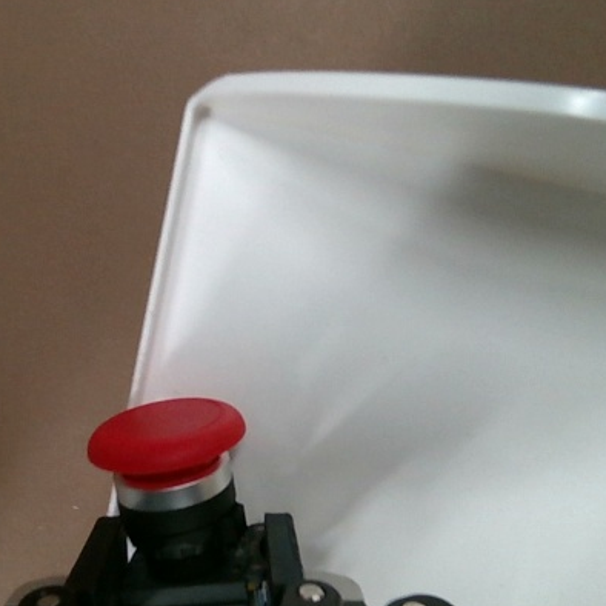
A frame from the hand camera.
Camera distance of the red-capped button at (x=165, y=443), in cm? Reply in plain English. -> The depth of the red-capped button at (x=165, y=443) is 13.7 cm.
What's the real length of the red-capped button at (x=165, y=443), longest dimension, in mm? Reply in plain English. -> Measured along its longest side, the red-capped button at (x=165, y=443) is about 37 mm.
